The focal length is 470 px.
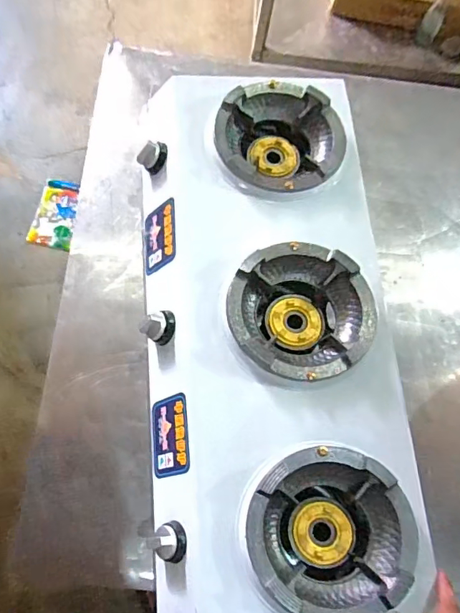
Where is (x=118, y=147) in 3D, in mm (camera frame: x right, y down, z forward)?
(-210, -274, 917)

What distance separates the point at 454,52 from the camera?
2.148m

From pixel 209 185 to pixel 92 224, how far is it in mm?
219

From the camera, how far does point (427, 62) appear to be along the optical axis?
2.152m

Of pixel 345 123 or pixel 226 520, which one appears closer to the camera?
pixel 226 520

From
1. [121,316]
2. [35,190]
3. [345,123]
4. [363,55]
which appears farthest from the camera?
[363,55]

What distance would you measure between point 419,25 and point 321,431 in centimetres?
200.9

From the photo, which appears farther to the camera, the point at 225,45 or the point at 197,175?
the point at 225,45

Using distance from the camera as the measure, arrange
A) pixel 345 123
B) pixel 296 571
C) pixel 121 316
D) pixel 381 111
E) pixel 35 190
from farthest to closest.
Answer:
pixel 35 190
pixel 381 111
pixel 345 123
pixel 121 316
pixel 296 571

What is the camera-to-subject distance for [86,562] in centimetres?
59.9

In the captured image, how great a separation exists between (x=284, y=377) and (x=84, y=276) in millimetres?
377

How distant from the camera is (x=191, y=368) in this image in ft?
2.158

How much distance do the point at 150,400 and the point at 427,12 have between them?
80.66 inches

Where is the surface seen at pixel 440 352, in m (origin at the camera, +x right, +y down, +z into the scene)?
(0.353, 0.091, 0.832)

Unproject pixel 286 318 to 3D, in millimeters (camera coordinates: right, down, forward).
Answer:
(81, 28, 735)

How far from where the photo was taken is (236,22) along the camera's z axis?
230.7 cm

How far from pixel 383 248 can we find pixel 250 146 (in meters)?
0.296

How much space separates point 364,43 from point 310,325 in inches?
69.79

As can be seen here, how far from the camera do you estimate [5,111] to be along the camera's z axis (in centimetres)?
192.3

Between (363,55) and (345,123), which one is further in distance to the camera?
(363,55)

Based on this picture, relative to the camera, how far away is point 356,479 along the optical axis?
601mm

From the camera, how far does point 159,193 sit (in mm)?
837

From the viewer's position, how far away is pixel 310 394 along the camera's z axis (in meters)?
0.660
